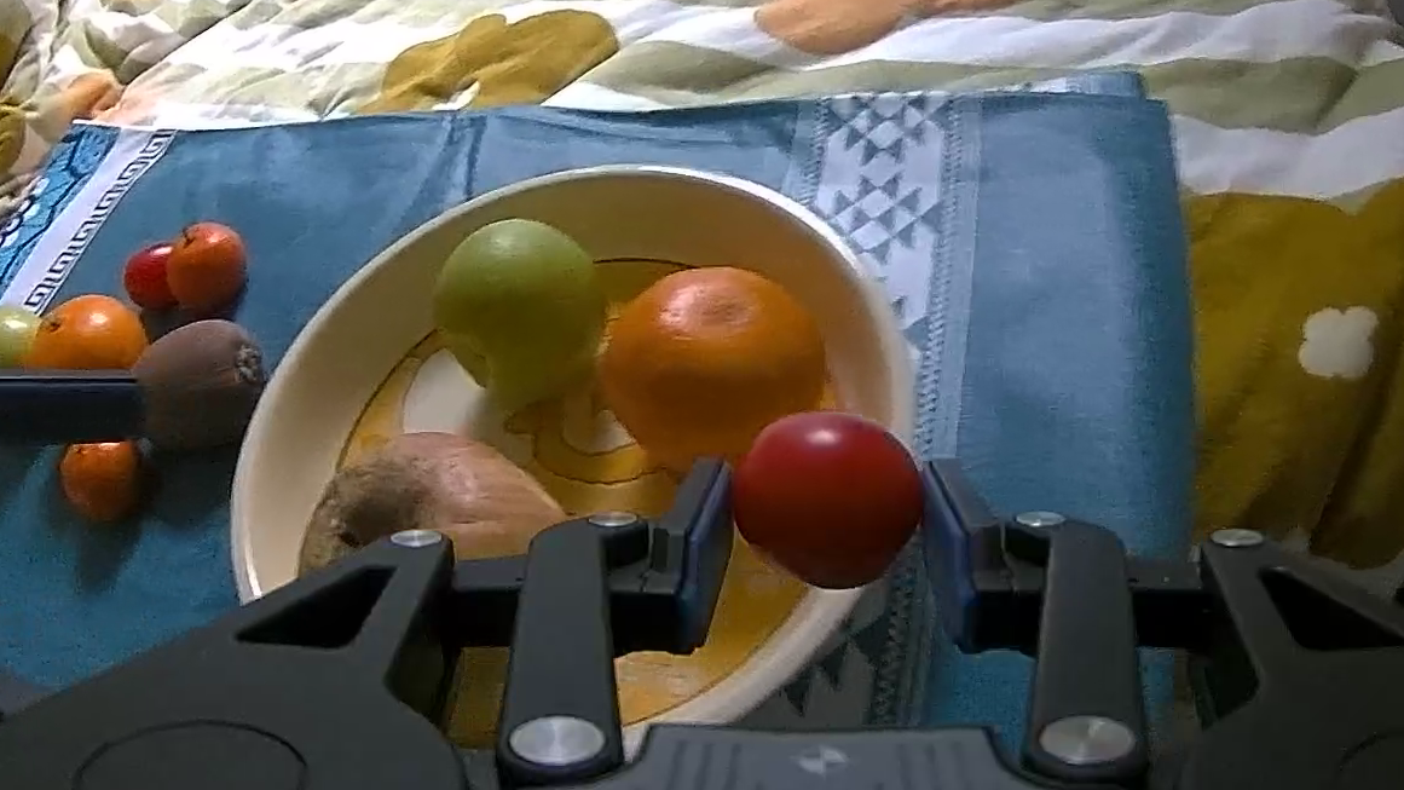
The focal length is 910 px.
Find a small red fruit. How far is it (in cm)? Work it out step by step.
Position in the image: (828, 496)
Opposite edges: (754, 438), (901, 551)
Size in the image = sqrt((901 - 754)^2 + (551 - 438)^2) = 185 px
Real size: about 2.8 cm
Depth = focal length * real size / size in the image = 910 * 2.8 / 185 = 13.8 cm
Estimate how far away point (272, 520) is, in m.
0.224
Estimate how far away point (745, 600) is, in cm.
21.8
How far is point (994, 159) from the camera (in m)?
0.325
